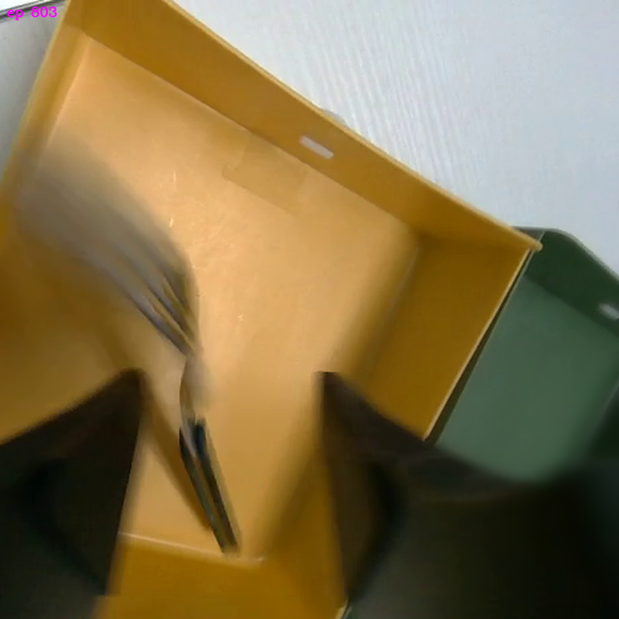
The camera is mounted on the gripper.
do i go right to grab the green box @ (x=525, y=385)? Yes.
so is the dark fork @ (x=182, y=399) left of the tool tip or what Yes.
